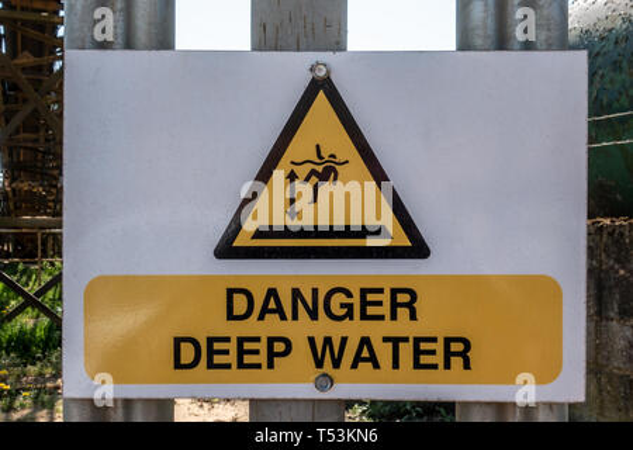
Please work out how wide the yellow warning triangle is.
I'd put it at 13.3 centimetres.

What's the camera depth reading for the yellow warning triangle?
Estimated at 51.9 centimetres.

